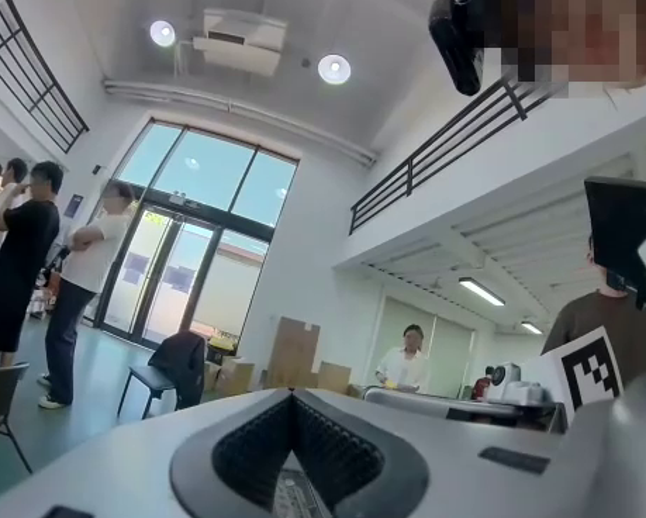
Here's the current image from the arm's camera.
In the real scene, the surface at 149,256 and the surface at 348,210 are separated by three hundred seventy-eight centimetres, point to point.
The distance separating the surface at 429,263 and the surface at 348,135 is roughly two hundred ninety-eight centimetres.
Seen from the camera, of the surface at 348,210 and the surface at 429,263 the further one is the surface at 348,210.
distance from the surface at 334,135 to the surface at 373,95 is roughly one hundred nine centimetres
